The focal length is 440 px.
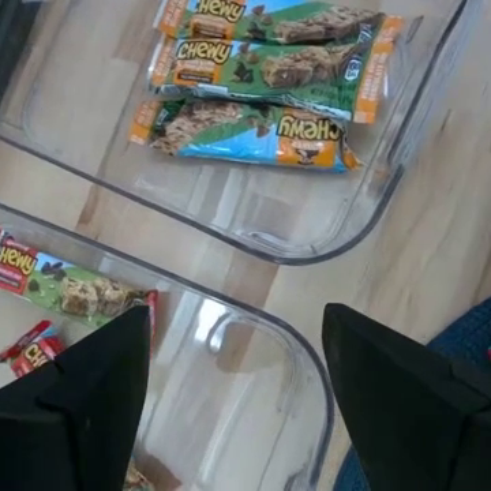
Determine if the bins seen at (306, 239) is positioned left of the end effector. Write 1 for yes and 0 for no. 0
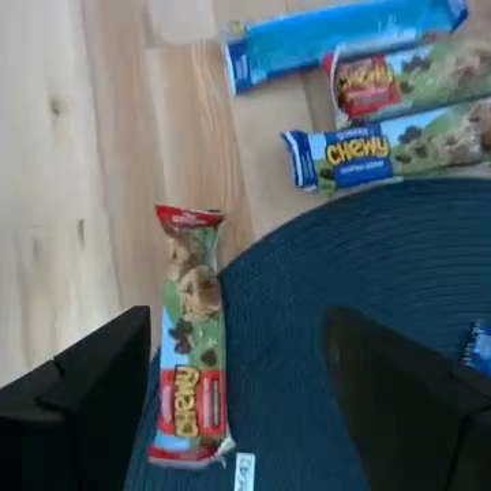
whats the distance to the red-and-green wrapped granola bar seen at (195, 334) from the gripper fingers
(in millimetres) 109
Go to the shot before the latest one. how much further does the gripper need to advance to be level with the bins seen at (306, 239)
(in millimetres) 142
